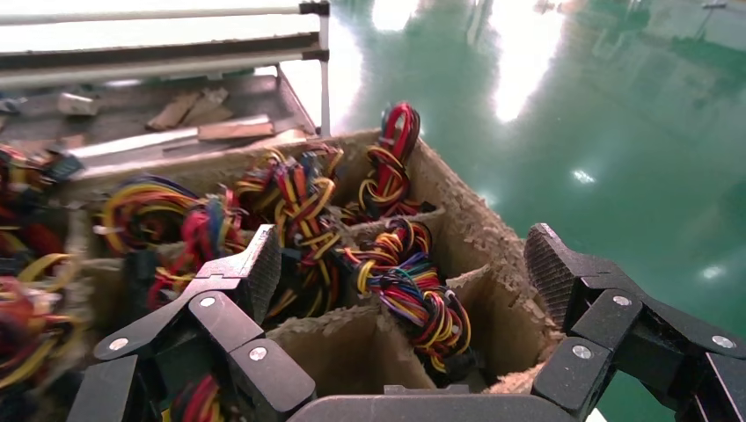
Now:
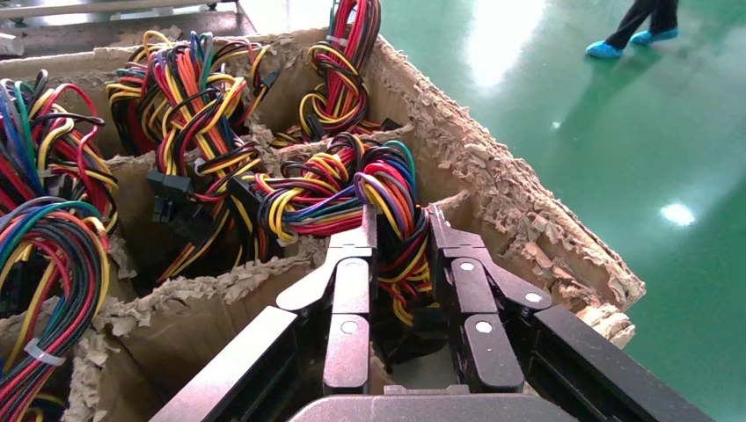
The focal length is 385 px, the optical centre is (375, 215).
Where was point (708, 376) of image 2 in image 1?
out of view
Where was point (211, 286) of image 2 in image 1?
[315, 324]
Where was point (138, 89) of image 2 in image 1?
[260, 186]
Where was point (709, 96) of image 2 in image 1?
[723, 149]
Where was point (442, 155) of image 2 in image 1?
[467, 232]
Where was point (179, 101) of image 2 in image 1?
[293, 200]
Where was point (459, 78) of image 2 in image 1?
[475, 131]
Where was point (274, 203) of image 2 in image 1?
[361, 271]
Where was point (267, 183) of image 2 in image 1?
[353, 255]
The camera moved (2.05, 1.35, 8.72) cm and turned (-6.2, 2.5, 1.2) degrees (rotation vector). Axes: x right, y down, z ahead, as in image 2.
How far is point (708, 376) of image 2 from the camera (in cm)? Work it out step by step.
In image 1: out of view, so can't triangulate
Estimated depth: about 113.9 cm
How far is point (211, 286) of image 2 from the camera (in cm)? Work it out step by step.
In image 1: (315, 324)
Lens distortion: small
Corrected for the turn = (315, 324) rotated by (6.2, -2.5, -1.2) degrees = (301, 282)
Disparity in x = 301 - 211 = 90 px
Pixels from centre = 301 - 375 = -74 px
Depth = (focal length * move right - pixels from centre * move ahead) / disparity = (385 * 2.05 - (-74) * 8.72) / 90 = (789.25 - (-645.28)) / 90 = 1434.53 / 90 = 15.9 cm
